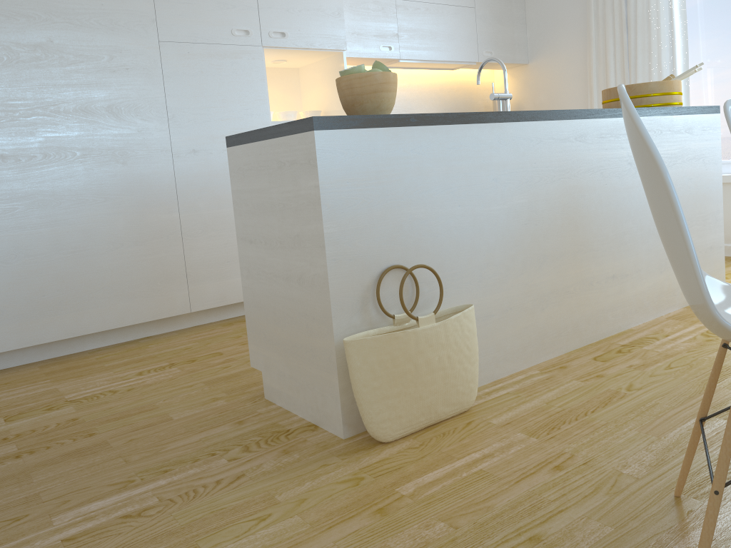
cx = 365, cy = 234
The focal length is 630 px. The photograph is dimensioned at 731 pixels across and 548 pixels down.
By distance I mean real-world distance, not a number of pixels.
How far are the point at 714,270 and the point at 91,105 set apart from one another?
322cm

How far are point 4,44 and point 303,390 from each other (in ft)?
7.12

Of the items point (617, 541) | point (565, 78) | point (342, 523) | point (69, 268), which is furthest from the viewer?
point (565, 78)

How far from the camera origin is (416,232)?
2.02m

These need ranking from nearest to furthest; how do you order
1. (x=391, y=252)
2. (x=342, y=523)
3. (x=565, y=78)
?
(x=342, y=523), (x=391, y=252), (x=565, y=78)

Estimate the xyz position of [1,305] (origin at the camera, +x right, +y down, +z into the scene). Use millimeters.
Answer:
(-1678, 327, 2915)

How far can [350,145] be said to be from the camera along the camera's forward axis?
6.10 feet

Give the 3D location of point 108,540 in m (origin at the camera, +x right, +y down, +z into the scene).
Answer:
(-0.59, 0.70, 1.44)

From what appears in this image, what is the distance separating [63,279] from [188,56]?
133 centimetres

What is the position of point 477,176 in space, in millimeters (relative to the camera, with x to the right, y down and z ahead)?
(387, -198, 2174)

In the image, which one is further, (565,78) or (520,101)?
(520,101)

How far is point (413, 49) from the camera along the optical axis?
458 cm

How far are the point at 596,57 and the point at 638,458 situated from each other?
382 cm

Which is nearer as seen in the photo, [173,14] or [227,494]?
[227,494]

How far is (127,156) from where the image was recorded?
3227 mm

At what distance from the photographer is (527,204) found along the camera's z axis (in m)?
2.33

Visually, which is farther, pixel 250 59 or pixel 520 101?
pixel 520 101

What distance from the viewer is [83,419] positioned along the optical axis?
2231 mm

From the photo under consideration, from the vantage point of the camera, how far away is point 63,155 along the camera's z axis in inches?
120

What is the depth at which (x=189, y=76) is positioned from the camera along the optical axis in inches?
134

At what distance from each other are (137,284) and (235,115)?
3.51 feet

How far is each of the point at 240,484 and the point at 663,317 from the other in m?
2.11

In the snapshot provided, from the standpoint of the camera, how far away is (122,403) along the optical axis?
2368 millimetres
